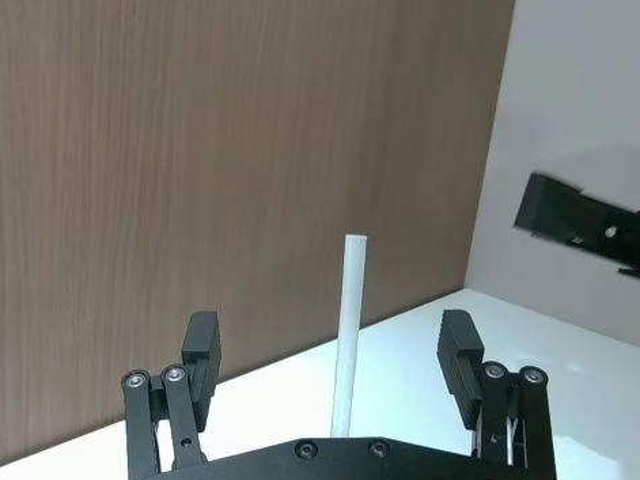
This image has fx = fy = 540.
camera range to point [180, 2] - 37.0 centimeters.
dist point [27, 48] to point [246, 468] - 28.4 centimeters.
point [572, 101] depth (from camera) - 73.8 centimeters.
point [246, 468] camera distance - 13.7 centimeters.
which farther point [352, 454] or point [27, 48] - Point [27, 48].
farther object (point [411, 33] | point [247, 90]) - Point [411, 33].
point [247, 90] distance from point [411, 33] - 24.5 centimeters.
